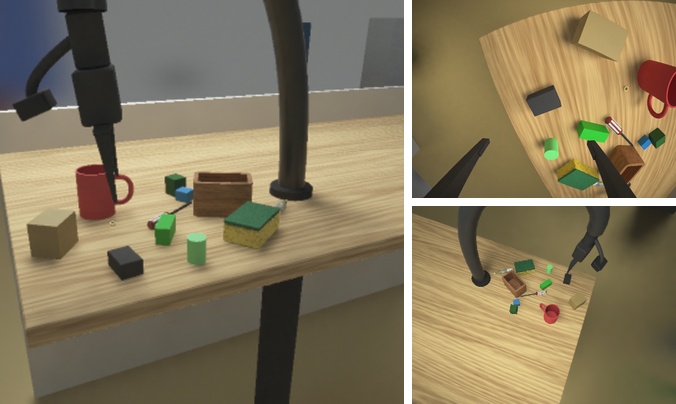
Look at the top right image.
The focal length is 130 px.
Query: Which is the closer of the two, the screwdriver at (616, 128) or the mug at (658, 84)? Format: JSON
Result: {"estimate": "mug"}
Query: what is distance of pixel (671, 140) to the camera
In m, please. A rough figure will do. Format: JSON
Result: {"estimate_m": 0.29}
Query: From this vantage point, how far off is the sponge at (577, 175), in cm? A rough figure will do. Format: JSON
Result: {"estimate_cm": 28}
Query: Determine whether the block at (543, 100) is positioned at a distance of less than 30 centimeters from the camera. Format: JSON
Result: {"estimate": true}
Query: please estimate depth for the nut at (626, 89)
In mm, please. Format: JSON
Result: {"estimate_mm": 227}
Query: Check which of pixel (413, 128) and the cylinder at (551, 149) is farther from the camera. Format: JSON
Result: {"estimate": "pixel (413, 128)"}
